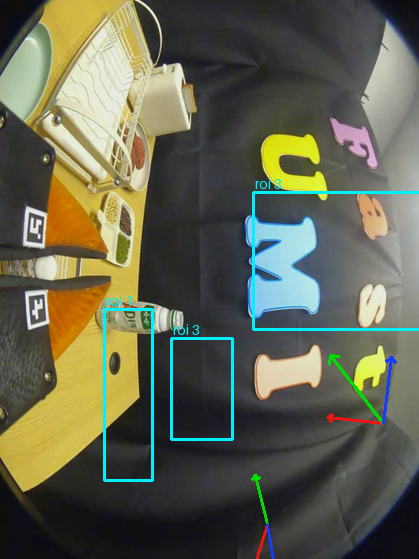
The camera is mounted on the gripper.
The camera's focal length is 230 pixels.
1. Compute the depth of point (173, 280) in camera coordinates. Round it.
30 in
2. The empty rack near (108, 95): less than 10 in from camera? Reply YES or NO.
NO
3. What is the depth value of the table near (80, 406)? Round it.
12 in
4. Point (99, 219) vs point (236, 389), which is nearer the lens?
Point (99, 219)
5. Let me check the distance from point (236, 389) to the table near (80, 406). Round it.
22 in
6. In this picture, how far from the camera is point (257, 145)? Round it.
30 in
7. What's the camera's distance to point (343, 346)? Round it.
28 in
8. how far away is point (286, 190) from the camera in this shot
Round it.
30 in
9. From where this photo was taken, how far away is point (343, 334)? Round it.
29 in
